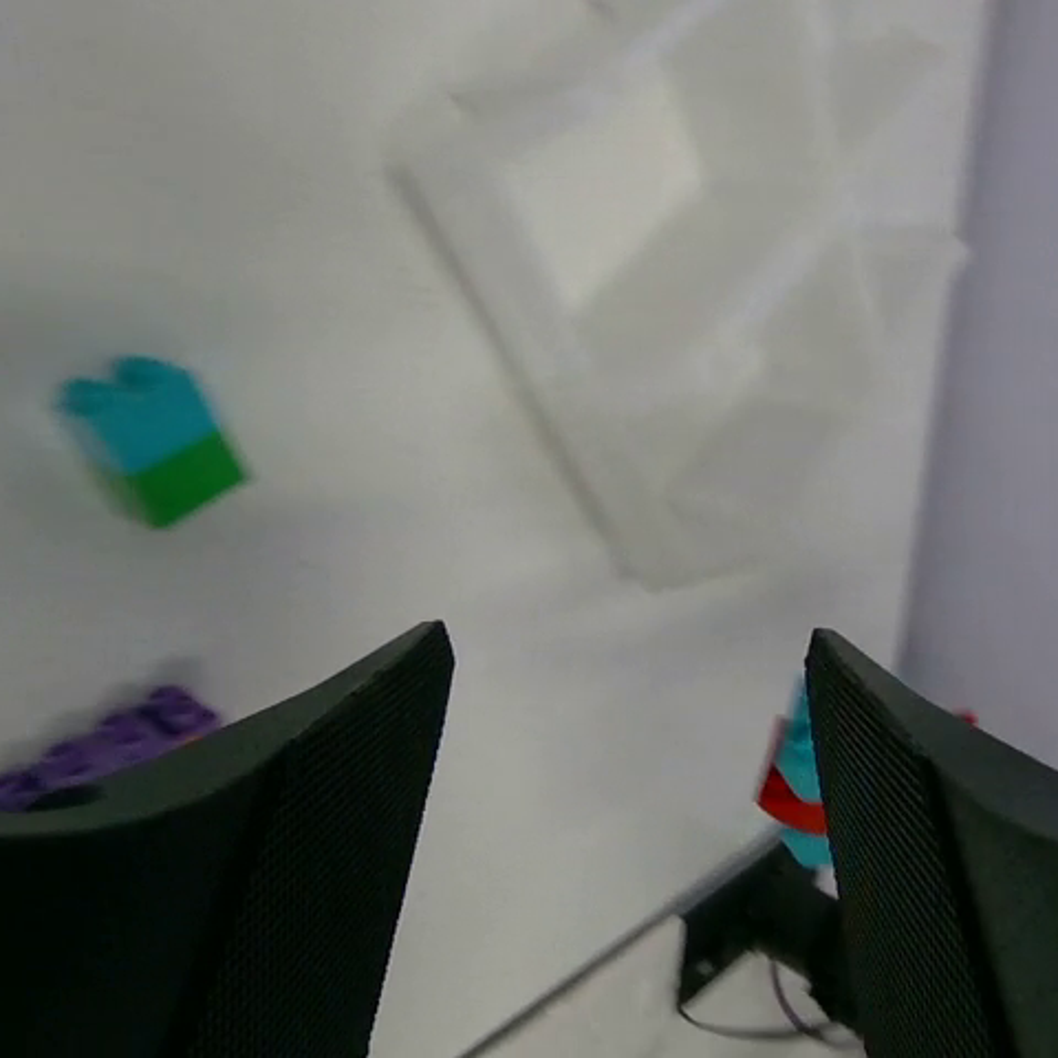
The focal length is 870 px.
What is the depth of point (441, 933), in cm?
42.6
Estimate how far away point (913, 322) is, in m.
0.746
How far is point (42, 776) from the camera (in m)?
0.252
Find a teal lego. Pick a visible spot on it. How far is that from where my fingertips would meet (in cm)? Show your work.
Where the fingertips would meet: at (623, 637), depth ≈ 14.9 cm
Teal lego: at (148, 435), depth ≈ 24.5 cm
Forward = object depth - fingertip depth = 24.5 - 14.9 = 9.6 cm
Right of the fingertips ≈ -14.0 cm
Down from the fingertips ≈ -4.6 cm
Total distance = √(forward² + right² + down²) = √(9.6² + (-14.0)² + (-4.6)²) = 17.6 cm
